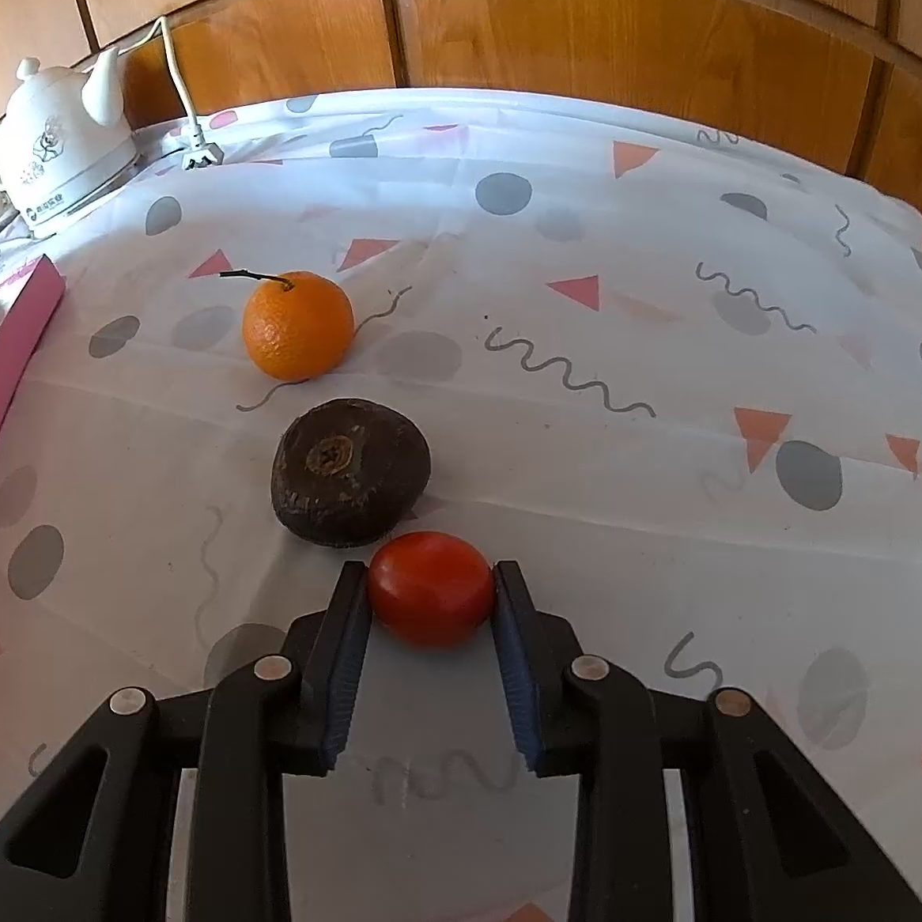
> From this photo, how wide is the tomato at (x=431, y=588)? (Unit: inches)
1.1 inches.
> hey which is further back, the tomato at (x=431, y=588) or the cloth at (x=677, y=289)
The cloth.
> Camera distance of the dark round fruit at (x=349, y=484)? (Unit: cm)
12.2 centimeters.
